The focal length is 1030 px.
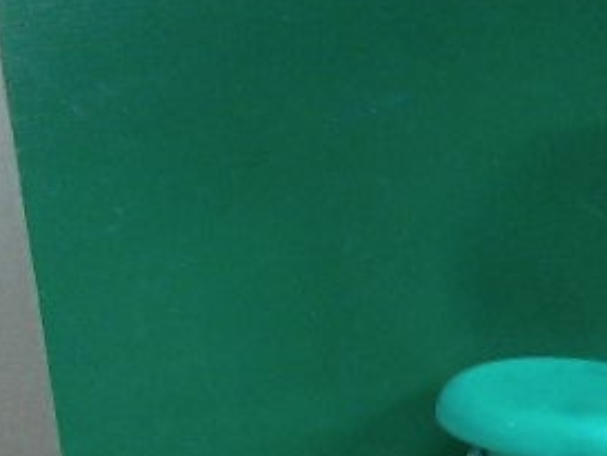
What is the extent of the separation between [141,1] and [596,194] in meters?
0.08

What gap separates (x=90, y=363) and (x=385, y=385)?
49 millimetres

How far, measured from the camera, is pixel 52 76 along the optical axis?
17.4cm

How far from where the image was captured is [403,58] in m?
0.17

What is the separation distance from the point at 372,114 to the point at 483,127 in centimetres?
1.8

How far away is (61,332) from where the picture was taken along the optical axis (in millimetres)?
176

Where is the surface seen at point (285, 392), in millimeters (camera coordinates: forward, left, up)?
(172, 3, -27)

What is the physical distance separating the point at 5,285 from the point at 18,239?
0.01m

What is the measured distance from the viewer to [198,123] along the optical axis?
0.562ft

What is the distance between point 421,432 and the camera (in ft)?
0.56

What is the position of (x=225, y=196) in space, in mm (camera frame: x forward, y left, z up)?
(171, 12, 5)

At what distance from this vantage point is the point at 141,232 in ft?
0.57

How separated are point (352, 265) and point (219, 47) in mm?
41

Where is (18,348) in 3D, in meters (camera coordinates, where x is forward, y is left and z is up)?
(0.255, 0.066, -0.028)

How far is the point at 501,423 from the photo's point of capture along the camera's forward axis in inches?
5.92

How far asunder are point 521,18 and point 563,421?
0.211 feet

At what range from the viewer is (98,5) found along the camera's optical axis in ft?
0.57

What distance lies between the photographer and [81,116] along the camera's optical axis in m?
0.17
